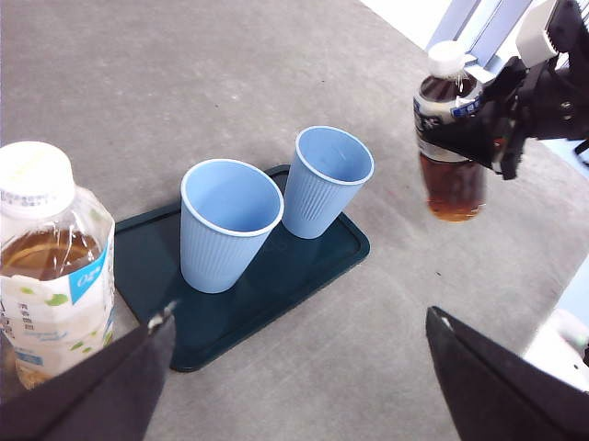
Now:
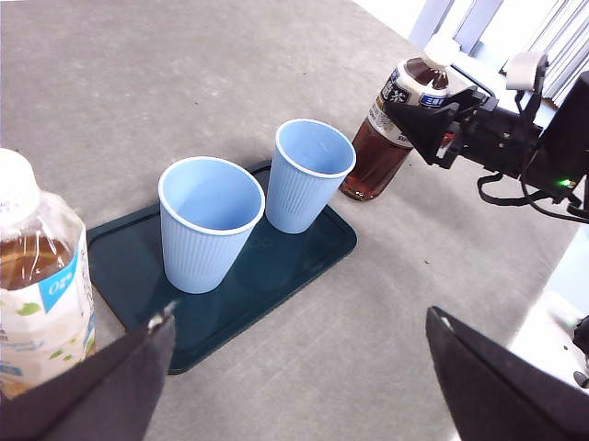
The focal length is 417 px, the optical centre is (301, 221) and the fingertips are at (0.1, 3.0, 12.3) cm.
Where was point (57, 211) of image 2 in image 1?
[89, 206]
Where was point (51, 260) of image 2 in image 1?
[82, 253]
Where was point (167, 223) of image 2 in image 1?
[188, 222]
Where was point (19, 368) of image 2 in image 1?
[41, 358]
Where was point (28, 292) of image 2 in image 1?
[59, 283]
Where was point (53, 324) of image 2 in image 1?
[78, 316]
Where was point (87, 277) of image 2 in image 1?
[112, 272]
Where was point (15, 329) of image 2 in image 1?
[42, 318]
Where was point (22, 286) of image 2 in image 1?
[53, 277]
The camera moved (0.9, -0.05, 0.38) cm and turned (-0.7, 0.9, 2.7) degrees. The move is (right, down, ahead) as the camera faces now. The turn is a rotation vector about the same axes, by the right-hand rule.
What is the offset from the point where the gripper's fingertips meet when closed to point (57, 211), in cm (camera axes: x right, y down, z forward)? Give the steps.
In image 1: (89, 206)
Lens distortion: small
With the camera's turn undone = (89, 206) rotated by (0.7, -0.9, -2.7) degrees = (80, 211)
Disparity in x = 80 - 57 = 23 px
Pixels from centre = 80 - 301 = -221 px
Depth = (focal length · move right - pixels from centre · move ahead) / disparity = (417 · 0.9 - (-221) · 0.38) / 23 = (375.3 - (-83.98)) / 23 = 459.28 / 23 = 20.0 cm
Right of the camera = (x - centre x) · depth / focal length = (57 - 301) · 20.0 / 417 = -11.7 cm
Down from the camera = (y - centre y) · depth / focal length = (211 - 221) · 20.0 / 417 = -0.5 cm
Offset = (right, down, depth) - fingertips = (-11.7, -0.5, 20.0) - (0.1, 3.0, 12.3) = (-11.8, -3.5, 7.7) cm
Between the fingers? no
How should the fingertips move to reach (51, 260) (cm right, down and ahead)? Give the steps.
In image 1: (82, 253)
Lens distortion: small
With the camera's turn undone = (82, 253) rotated by (0.7, -0.9, -2.7) degrees = (75, 259)
Disparity in x = 75 - 51 = 24 px
Pixels from centre = 75 - 301 = -226 px
Depth = (focal length · move right - pixels from centre · move ahead) / disparity = (417 · 0.9 - (-226) · 0.38) / 24 = (375.3 - (-85.88)) / 24 = 461.18 / 24 = 19.2 cm
Right of the camera = (x - centre x) · depth / focal length = (51 - 301) · 19.2 / 417 = -11.5 cm
Down from the camera = (y - centre y) · depth / focal length = (260 - 221) · 19.2 / 417 = 1.8 cm
Offset = (right, down, depth) - fingertips = (-11.5, 1.8, 19.2) - (0.1, 3.0, 12.3) = (-11.6, -1.2, 6.9) cm
Between the fingers? no
